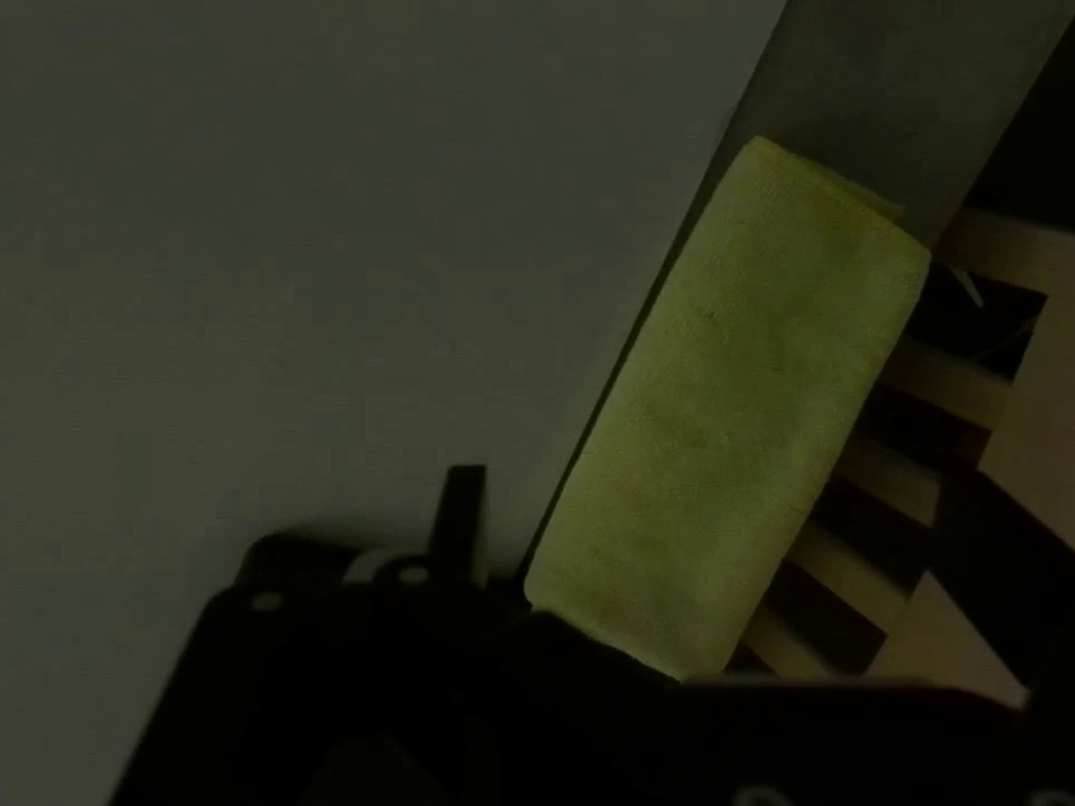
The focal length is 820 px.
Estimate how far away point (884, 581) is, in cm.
44.0
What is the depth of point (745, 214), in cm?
29.8
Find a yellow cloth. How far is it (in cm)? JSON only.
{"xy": [769, 334], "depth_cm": 31.1}
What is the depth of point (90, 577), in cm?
29.4
